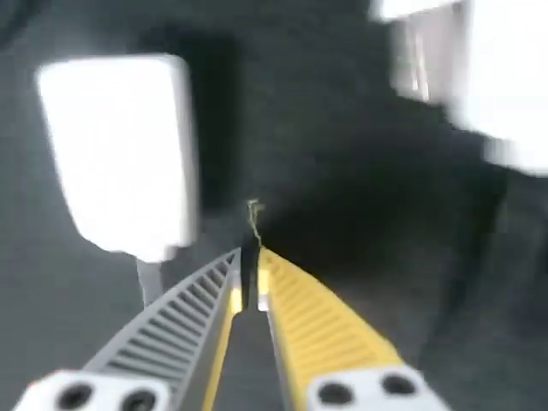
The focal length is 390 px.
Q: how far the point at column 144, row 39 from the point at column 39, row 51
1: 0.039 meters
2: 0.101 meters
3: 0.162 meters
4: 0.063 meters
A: 1
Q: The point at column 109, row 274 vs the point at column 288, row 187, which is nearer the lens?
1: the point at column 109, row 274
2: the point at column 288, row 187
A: 2
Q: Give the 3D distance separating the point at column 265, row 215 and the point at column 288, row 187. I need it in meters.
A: 0.012 meters
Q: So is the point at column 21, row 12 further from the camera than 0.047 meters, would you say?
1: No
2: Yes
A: 2
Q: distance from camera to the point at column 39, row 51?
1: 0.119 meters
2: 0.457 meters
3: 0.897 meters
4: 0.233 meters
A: 1
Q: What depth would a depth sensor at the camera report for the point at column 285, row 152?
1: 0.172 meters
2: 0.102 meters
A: 2
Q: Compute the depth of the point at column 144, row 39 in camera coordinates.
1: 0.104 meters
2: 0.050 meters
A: 1
